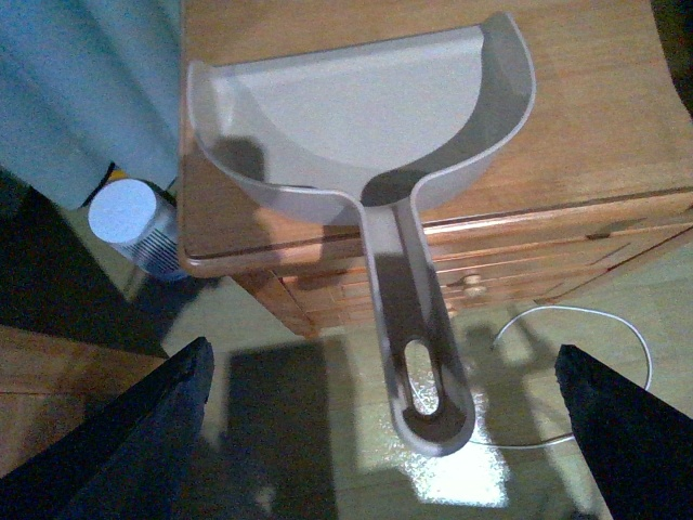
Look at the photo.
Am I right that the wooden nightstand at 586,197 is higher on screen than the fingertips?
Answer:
Yes.
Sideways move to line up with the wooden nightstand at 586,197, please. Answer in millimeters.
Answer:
Looks like 154 mm right.
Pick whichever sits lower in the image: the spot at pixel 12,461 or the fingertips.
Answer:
The spot at pixel 12,461 is lower in the image.
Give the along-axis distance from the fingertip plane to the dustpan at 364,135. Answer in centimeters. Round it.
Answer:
I'd say 25 cm.
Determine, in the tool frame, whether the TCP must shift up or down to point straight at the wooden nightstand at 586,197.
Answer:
Go down.
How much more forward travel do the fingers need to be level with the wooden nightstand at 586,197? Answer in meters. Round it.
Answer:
0.20 m or so.
